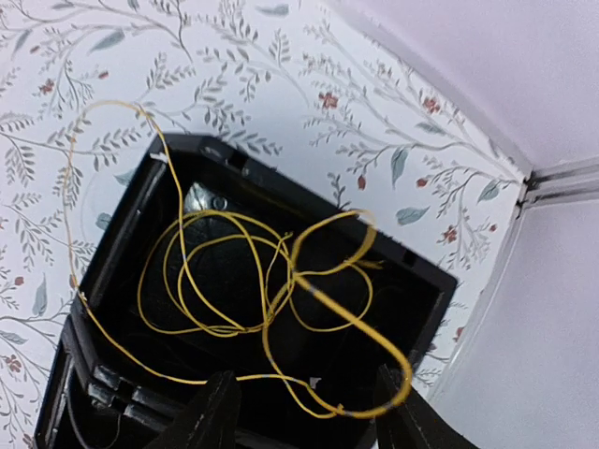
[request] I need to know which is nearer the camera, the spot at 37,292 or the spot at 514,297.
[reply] the spot at 37,292
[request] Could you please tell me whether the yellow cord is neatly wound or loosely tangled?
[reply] The yellow cord is loosely tangled, with loops going in different directions.
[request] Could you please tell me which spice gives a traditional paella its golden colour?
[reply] Saffron
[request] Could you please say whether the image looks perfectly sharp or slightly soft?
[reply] Slightly soft
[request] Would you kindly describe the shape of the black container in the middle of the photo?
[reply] The black container is a rectangular, open-topped box.
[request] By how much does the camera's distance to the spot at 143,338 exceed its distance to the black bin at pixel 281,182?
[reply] 3.8 cm
